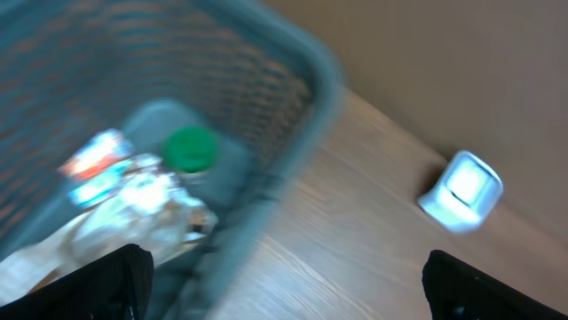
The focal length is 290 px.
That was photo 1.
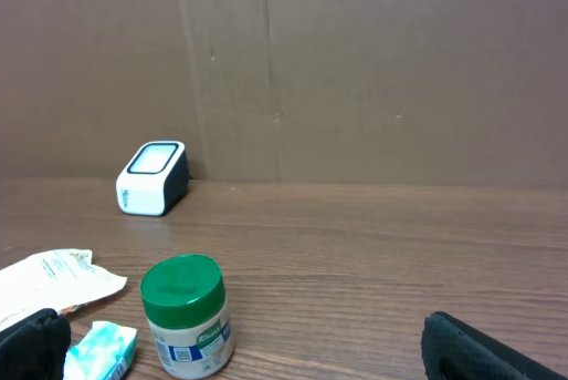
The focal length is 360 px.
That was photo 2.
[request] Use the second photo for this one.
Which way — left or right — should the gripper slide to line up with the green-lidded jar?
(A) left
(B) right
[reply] A
